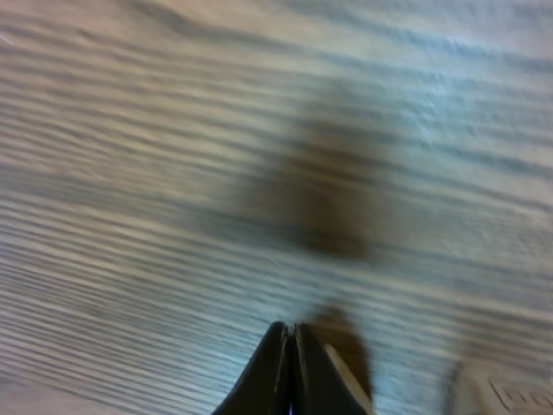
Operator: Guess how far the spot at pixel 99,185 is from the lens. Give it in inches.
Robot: approx. 5.6 inches
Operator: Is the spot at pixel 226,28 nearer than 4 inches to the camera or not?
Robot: no
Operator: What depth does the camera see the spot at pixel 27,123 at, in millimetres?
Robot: approx. 146 millimetres
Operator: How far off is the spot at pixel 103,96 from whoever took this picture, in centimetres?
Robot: approx. 13.8 centimetres
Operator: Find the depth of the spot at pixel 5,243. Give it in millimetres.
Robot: approx. 155 millimetres
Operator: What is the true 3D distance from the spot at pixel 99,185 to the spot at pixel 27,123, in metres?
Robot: approx. 0.038 metres
